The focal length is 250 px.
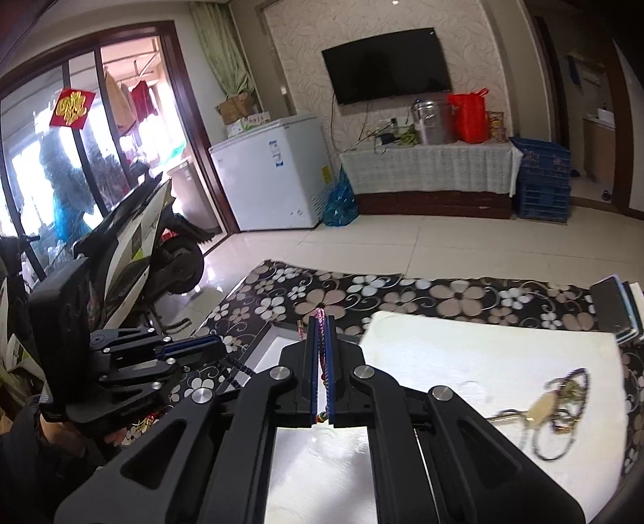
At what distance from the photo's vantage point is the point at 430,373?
0.206 meters

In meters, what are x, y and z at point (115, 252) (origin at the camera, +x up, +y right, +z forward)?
(0.062, -1.006, 0.922)

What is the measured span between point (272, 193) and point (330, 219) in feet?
1.564

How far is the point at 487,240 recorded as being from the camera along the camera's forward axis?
45.64 inches

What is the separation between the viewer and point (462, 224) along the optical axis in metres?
1.364

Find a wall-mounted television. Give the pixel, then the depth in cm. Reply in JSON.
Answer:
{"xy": [386, 64], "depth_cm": 130.4}

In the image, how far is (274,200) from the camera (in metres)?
1.816

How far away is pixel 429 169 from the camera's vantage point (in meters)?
1.356

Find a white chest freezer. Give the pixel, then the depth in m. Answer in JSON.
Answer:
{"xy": [269, 173], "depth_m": 1.678}

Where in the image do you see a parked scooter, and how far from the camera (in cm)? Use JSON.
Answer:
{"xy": [137, 237], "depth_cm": 100.5}

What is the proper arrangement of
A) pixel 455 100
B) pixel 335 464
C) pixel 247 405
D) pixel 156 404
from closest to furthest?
pixel 247 405
pixel 156 404
pixel 335 464
pixel 455 100

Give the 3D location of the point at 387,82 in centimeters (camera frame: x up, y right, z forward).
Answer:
(132.7, 50.6, 140.0)

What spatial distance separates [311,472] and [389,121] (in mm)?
2000

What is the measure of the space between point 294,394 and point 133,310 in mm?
1380

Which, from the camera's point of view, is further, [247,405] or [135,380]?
[135,380]

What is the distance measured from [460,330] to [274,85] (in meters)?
2.340

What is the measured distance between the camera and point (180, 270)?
1346 mm

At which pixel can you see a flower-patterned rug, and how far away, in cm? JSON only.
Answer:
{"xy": [402, 296], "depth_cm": 43.8}

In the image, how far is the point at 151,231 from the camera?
108.8cm

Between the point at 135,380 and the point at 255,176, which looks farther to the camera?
the point at 255,176

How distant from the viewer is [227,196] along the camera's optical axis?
6.613ft

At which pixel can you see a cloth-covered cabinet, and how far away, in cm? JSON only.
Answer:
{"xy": [427, 167], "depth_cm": 135.1}
